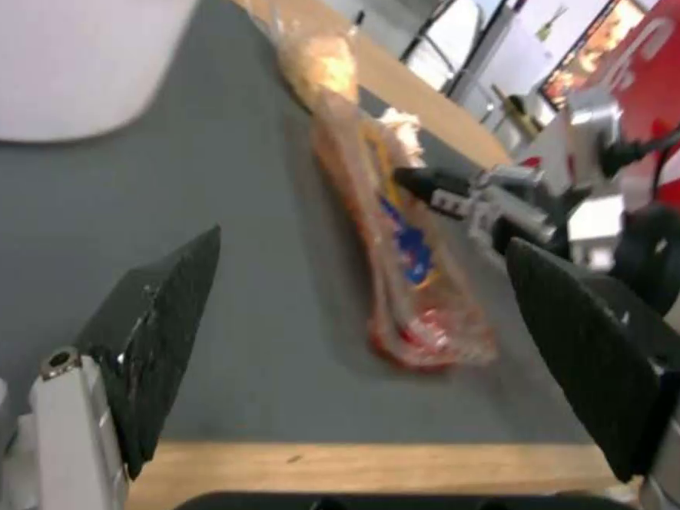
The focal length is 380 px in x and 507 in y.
**Question:** Report the depth value at the point at x=373, y=2. Give it in millimetres. No need to be exact. Don't use digits.
**Answer:** Three thousand one millimetres

**Question:** Tell me how far into the scene the point at x=200, y=75 sits, measured from the camera. Give it in millimetres. No need to be exact. Don't use digits.
**Answer:** Two hundred ninety-four millimetres

**Question:** What's the length of the vector from the point at x=408, y=31 to the point at x=139, y=250 in millimetres? No need to be exact. Don't use digits.
**Answer:** Three thousand four hundred twenty-nine millimetres

**Question:** Depth order question: does the point at x=211, y=207 come after the point at x=408, y=31 going away from the camera? Answer yes or no.
**Answer:** No

